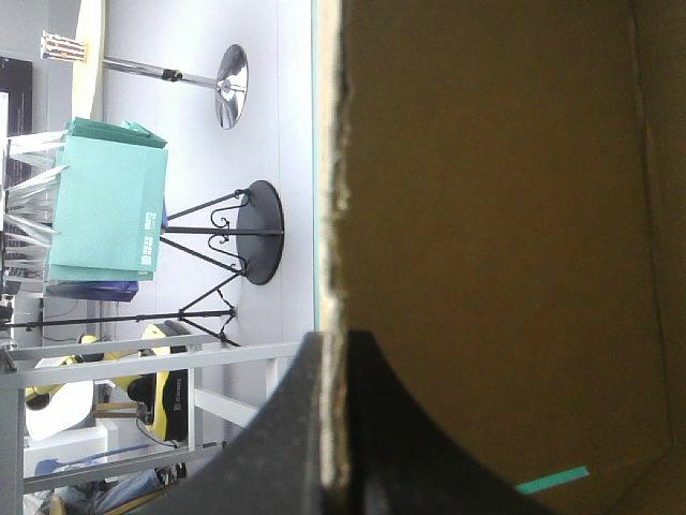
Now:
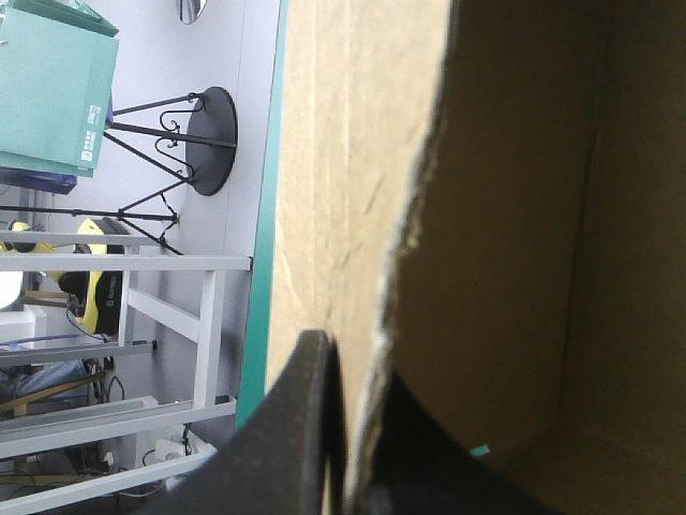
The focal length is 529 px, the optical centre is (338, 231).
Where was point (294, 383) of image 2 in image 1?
on the gripper
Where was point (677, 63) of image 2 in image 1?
out of view
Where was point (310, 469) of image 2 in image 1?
on the gripper
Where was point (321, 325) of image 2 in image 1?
moved
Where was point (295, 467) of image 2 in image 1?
on the gripper
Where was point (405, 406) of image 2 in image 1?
on the gripper
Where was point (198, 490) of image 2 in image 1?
on the gripper
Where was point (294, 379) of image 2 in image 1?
on the gripper
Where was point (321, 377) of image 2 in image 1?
on the gripper
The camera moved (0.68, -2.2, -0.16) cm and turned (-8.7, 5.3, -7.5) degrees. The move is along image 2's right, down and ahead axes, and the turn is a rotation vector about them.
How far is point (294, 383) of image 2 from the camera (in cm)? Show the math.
Same point in image 1: it moves with the camera, so can't triangulate
Depth by eye ~ 9.1 cm
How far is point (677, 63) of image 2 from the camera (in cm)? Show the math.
Same point in image 1: out of view, so can't triangulate
Depth by eye ~ 22.7 cm
